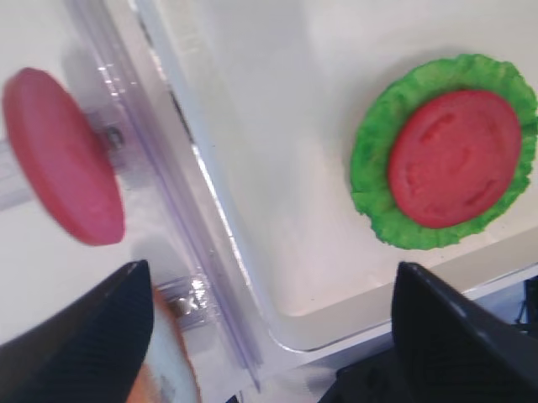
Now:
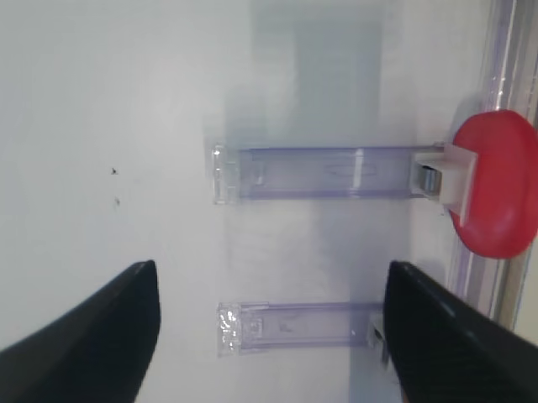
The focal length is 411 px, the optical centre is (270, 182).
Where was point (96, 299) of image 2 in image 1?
on the gripper
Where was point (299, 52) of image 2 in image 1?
out of view
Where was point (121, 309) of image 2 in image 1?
on the gripper
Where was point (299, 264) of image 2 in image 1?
[7, 292]
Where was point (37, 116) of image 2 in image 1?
out of view
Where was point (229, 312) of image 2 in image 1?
out of view
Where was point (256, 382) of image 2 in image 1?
out of view
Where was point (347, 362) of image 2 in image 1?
hidden
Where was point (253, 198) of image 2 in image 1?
out of view
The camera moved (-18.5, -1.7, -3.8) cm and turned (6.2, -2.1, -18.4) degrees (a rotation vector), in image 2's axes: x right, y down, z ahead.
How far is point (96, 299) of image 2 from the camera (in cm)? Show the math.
In image 1: it moves with the camera, so can't triangulate
Estimated depth ≈ 9.3 cm
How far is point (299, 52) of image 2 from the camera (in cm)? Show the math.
In image 1: out of view, so can't triangulate
Estimated depth ≈ 24.8 cm
